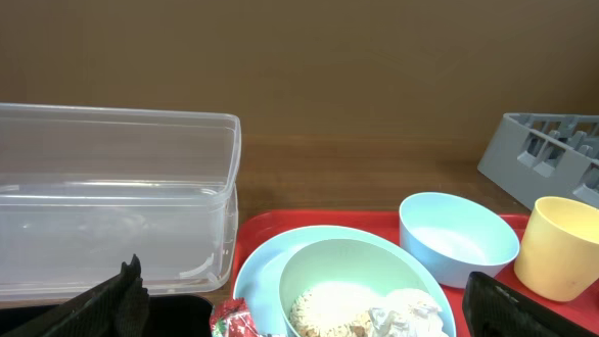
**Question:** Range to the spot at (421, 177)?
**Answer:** Its depth is about 0.525 m.

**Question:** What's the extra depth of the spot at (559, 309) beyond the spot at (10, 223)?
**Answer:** My estimate is 0.063 m.

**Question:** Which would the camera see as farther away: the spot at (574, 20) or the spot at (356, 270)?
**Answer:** Probably the spot at (574, 20).

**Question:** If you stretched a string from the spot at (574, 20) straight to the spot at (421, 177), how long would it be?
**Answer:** That's roughly 0.434 m.

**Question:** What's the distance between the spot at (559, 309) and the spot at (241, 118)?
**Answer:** Roughly 0.512 m.

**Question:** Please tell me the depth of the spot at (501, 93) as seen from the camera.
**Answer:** About 0.654 m from the camera.

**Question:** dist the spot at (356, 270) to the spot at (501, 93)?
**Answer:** I'd say 0.556 m.

